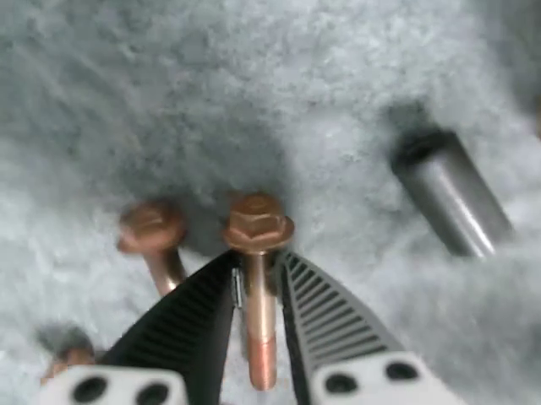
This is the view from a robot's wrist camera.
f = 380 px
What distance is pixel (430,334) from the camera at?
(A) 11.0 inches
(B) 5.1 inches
B
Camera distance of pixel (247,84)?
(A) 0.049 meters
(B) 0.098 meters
B
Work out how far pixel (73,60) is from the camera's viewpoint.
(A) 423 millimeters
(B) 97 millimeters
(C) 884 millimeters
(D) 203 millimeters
B
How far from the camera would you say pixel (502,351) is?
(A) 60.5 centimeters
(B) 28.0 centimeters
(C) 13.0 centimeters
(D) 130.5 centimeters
C
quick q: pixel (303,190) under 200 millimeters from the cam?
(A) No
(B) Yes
B
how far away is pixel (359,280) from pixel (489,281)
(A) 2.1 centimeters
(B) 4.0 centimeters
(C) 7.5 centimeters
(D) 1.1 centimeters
B
